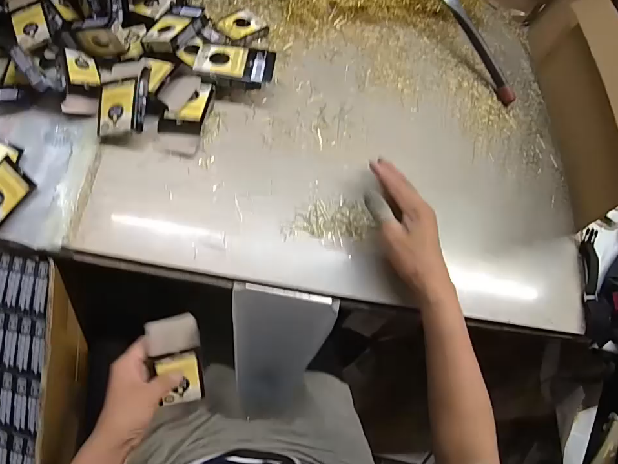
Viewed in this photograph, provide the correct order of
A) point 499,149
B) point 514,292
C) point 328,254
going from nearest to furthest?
point 328,254 → point 514,292 → point 499,149

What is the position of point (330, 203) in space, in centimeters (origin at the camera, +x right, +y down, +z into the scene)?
(2.5, -3.3, 46.5)

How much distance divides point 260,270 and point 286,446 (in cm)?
25.5

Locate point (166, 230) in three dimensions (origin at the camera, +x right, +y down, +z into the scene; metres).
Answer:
(-0.153, -0.003, 0.411)

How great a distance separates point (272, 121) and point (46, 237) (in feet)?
1.01

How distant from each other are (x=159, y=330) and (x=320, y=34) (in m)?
0.48

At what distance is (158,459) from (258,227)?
333 mm

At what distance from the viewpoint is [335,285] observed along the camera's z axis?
17.02 inches

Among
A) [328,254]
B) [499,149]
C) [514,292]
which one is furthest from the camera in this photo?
[499,149]

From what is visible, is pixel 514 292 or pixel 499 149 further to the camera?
pixel 499 149

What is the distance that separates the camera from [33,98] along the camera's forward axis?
412mm

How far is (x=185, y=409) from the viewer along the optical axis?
51.2 centimetres

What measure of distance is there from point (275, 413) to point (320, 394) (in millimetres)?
72

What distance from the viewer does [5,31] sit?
407 mm

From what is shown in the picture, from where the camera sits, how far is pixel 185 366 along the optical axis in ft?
1.29

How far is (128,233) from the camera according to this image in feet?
1.31

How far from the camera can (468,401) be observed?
0.35 metres

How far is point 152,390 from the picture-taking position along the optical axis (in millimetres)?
354

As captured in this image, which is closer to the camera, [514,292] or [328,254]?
[328,254]

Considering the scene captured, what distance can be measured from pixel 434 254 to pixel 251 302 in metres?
0.20

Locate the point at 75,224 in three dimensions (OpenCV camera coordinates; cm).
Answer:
(-25.8, -1.1, 38.9)

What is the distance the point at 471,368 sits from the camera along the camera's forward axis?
1.214 ft
